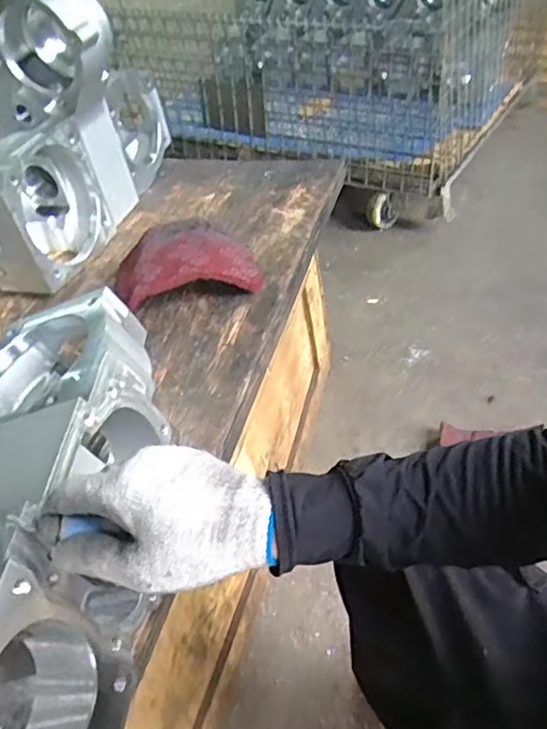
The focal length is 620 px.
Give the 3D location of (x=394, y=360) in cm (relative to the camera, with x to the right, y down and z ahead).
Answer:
(29.3, -0.7, 147.6)

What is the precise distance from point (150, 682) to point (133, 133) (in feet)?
3.146

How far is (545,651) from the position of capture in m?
0.501

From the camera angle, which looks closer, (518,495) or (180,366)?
(518,495)

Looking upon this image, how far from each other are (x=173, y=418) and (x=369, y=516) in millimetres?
400

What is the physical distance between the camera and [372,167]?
1831 mm

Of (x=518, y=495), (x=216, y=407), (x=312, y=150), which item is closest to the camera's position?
(x=518, y=495)

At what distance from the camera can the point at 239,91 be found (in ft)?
6.673

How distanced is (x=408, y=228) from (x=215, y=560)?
5.511ft

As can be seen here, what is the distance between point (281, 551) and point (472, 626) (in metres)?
0.267

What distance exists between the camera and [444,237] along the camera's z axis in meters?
1.839

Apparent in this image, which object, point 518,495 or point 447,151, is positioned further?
point 447,151

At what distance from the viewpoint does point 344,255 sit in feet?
6.013

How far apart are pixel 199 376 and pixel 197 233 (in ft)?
0.816

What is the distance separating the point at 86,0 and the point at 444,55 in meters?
1.062

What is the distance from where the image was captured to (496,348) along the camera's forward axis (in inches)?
58.57

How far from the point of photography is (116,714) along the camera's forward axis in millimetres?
413

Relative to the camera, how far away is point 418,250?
1838mm

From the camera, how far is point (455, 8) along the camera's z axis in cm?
208.7

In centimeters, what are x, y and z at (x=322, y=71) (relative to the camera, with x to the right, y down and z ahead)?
(16.3, -93.7, 207.6)

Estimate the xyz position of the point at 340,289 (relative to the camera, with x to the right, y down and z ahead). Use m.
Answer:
(0.192, -0.208, 1.749)

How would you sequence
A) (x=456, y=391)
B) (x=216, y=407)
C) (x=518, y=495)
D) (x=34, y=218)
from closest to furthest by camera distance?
(x=518, y=495) < (x=216, y=407) < (x=34, y=218) < (x=456, y=391)

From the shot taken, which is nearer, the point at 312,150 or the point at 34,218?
the point at 34,218
